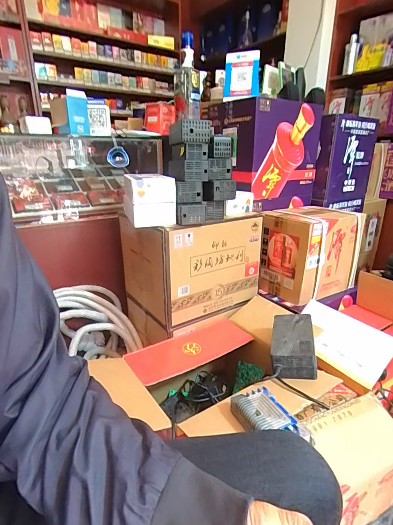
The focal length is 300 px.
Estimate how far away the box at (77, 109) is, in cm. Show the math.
Endpoints: (75, 90), (79, 136)
Actual size: about 16.0 cm
Apparent size = sqrt((79 - 75)^2 + (136 - 90)^2) = 46 px
Distance from the camera = focal length * actual size / apparent size = 300 * 16.0 / 46 = 104.3 cm
